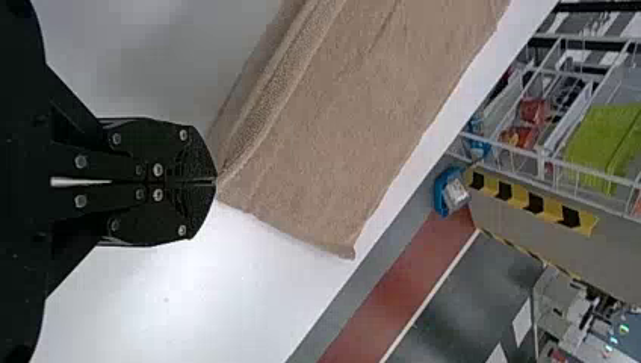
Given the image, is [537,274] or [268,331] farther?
[537,274]

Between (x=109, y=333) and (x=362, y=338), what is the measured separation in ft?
7.48

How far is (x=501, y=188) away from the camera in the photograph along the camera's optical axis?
2.14 m

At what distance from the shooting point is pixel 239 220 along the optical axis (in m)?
0.31

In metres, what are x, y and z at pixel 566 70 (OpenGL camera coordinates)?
(1.703, 0.777, -2.301)

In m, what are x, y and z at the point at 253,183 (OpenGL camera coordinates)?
(-0.067, -0.003, -0.305)

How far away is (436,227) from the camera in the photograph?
7.820 ft

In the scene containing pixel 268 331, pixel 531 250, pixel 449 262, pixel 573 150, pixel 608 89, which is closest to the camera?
pixel 268 331

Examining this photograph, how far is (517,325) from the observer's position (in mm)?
5820

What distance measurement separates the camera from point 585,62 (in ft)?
7.79

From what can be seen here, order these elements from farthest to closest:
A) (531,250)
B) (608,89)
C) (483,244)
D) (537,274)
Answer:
(537,274) → (483,244) → (531,250) → (608,89)

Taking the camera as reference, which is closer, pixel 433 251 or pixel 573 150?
pixel 573 150

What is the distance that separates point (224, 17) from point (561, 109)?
257.1 cm

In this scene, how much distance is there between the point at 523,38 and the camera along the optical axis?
1.709 feet

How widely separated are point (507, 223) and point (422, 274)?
2.402 ft

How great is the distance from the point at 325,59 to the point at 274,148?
9.6cm

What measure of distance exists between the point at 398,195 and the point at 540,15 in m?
0.39

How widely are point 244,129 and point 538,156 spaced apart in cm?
151.0

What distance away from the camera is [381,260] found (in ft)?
6.80

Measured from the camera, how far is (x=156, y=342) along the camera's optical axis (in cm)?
30.1

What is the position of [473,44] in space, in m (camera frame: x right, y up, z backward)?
(0.201, 0.183, -0.441)

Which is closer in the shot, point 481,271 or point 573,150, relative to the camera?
point 573,150

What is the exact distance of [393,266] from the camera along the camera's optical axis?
2.20 meters
